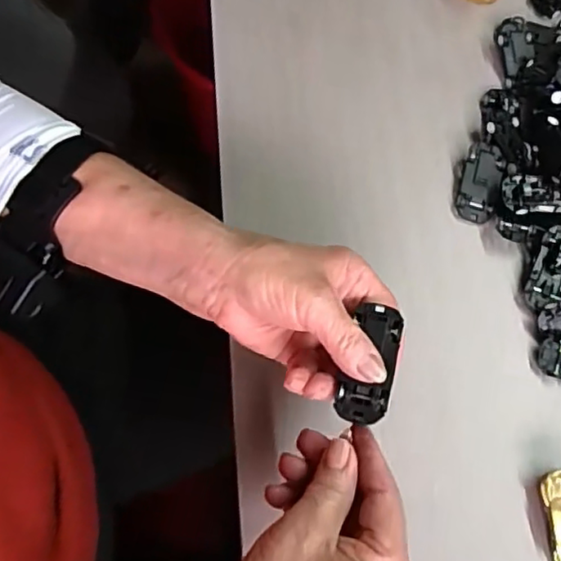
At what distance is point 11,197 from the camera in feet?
1.166

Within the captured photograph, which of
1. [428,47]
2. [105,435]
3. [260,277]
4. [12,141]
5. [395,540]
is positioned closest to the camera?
[395,540]

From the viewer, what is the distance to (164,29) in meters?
1.026

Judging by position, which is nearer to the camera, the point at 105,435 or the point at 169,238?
the point at 169,238

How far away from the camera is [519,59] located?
1.608 ft

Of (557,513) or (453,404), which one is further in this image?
(453,404)

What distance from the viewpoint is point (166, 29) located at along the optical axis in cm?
102.7

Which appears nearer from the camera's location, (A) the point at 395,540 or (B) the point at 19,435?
(A) the point at 395,540

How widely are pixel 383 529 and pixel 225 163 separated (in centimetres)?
29.6

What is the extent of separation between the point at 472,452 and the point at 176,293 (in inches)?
9.06

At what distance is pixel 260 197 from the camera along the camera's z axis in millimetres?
472

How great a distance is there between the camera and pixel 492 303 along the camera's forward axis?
439 millimetres

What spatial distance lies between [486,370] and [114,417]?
333 mm

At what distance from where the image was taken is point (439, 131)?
1.559 feet

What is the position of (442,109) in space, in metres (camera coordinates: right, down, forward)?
(0.134, -0.142, 0.481)

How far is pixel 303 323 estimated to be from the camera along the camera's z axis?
0.322m

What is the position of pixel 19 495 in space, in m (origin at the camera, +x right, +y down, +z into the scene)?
(-0.135, 0.111, 0.341)

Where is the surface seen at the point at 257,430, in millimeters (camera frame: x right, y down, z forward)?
(-14, 97, 405)

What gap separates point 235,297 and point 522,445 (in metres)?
0.228

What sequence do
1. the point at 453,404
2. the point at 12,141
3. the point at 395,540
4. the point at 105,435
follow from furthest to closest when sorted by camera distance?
the point at 105,435 → the point at 453,404 → the point at 12,141 → the point at 395,540

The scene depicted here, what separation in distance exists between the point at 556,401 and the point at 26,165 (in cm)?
37.3

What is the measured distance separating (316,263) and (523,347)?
0.191 metres

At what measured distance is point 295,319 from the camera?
0.323m
